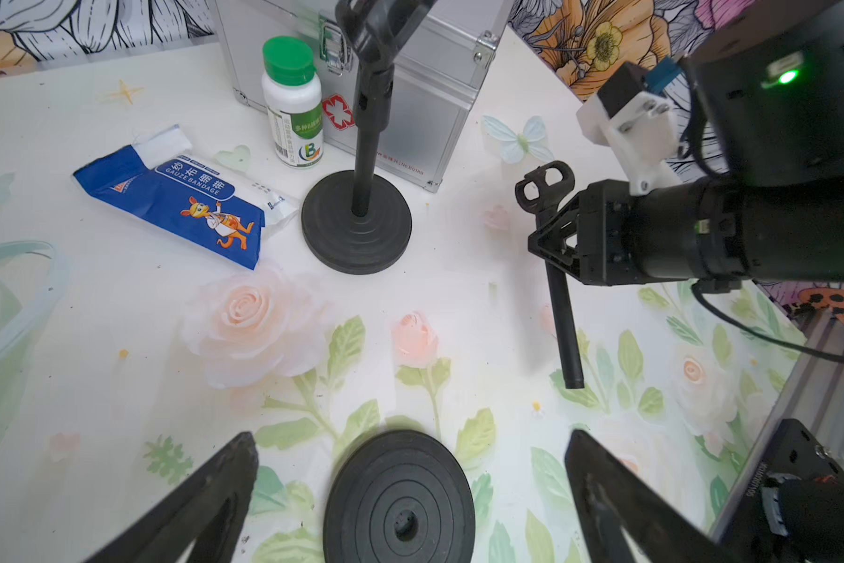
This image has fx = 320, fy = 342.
lateral/vertical alignment correction for the silver first-aid case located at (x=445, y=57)
a: 2.4 centimeters to the left; 11.8 centimeters down
b: 2.4 centimeters to the right; 11.8 centimeters up
c: 2.4 centimeters to the right; 11.8 centimeters down
d: 2.4 centimeters to the left; 11.8 centimeters up
=> b
From the tips of the fingers, how far forward along the approach axis is the silver first-aid case?
a: 5.8 centimeters
b: 24.0 centimeters
c: 11.8 centimeters
d: 2.8 centimeters
=> b
